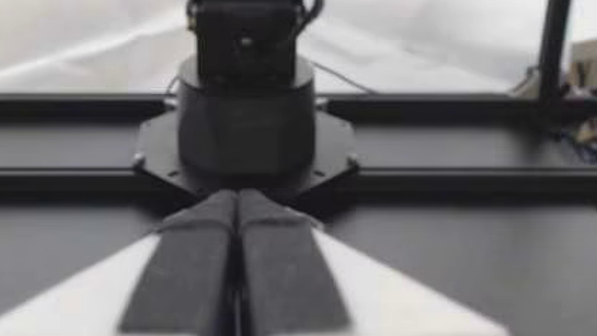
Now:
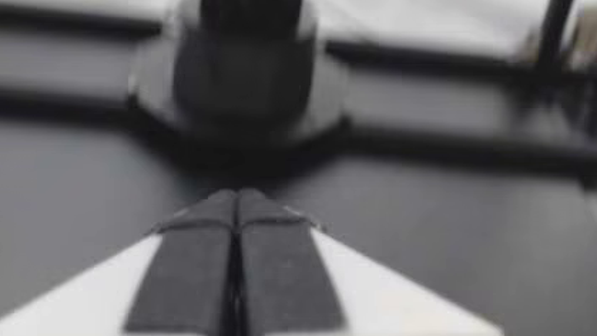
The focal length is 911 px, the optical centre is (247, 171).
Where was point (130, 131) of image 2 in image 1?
[141, 203]
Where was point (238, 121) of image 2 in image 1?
[247, 180]
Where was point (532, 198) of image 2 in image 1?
[550, 225]
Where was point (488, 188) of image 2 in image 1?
[504, 220]
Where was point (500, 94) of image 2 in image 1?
[508, 134]
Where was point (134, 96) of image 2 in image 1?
[140, 163]
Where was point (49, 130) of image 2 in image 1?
[61, 209]
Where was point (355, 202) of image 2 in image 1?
[372, 246]
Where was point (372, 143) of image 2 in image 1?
[383, 190]
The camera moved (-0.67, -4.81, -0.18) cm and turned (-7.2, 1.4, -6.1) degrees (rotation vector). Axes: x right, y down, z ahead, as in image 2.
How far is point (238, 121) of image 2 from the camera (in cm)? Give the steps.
Same point in image 1: (247, 180)
Lens distortion: small
Without the rotation = (247, 180) rotated by (7.2, -1.4, 6.1) degrees = (230, 64)
Disparity in y = 64 - 121 = -57 px
Pixels from centre = 64 - 171 = -107 px
Depth = (focal length · move down - pixels from centre · move ahead) / disparity = (911 · (-4.81) - (-107) · (-0.18)) / (-57) = (-4381.91 - 19.26) / (-57) = -4401.17 / (-57) = 77.2 cm
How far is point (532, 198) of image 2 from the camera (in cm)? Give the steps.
Same point in image 1: (550, 225)
Lens distortion: small
Without the rotation = (550, 225) rotated by (7.2, -1.4, 6.1) degrees = (524, 141)
Disparity in y = 141 - 198 = -57 px
Pixels from centre = 141 - 171 = -30 px
Depth = (focal length · move down - pixels from centre · move ahead) / disparity = (911 · (-4.81) - (-30) · (-0.18)) / (-57) = (-4381.91 - 5.4) / (-57) = -4387.31 / (-57) = 77.0 cm
